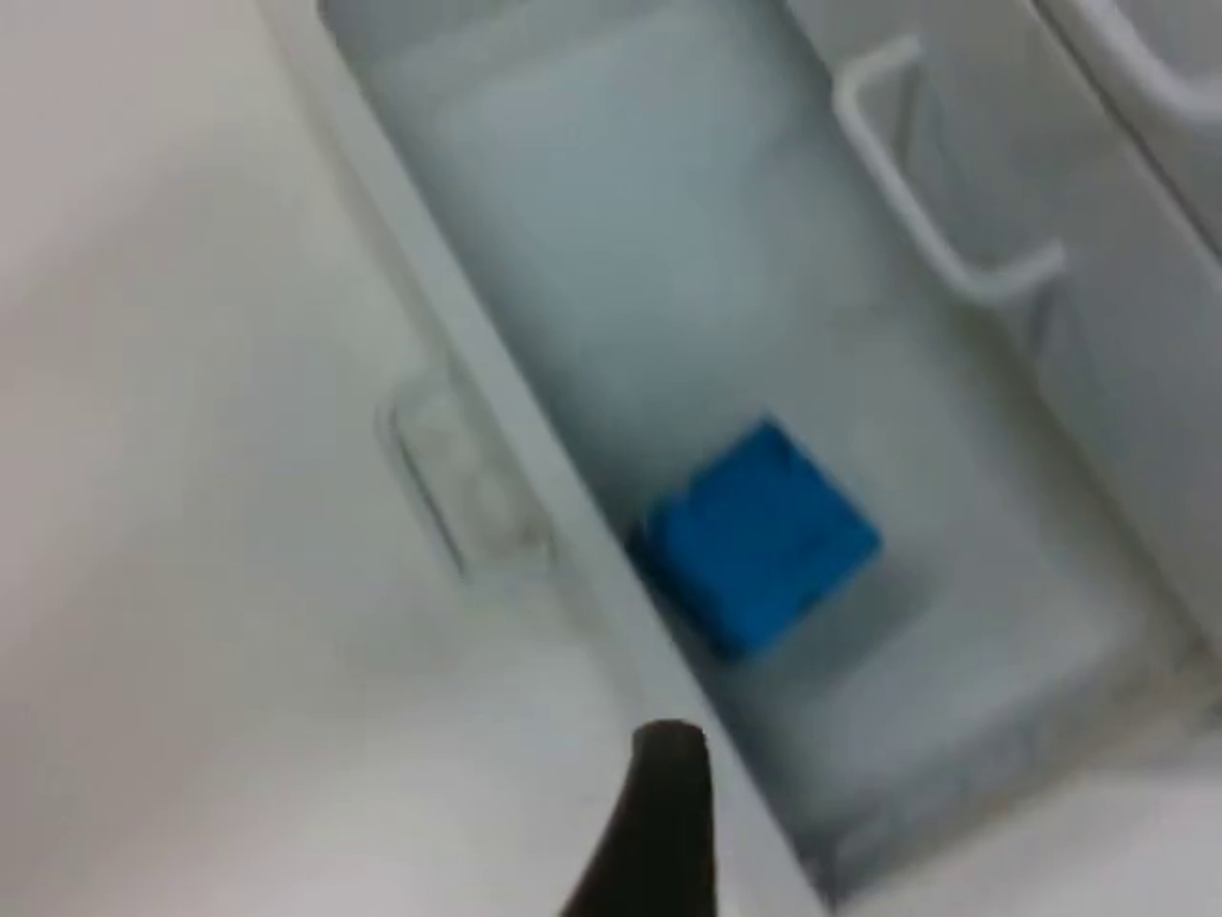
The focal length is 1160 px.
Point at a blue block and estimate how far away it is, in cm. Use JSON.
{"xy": [745, 549], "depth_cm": 31.5}
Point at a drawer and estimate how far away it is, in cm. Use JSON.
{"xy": [1089, 262], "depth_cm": 26.8}
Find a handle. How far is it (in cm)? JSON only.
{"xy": [990, 287], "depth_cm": 27.3}
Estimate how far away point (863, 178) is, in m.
0.40
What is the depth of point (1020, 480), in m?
0.37
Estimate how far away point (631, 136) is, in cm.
41.8
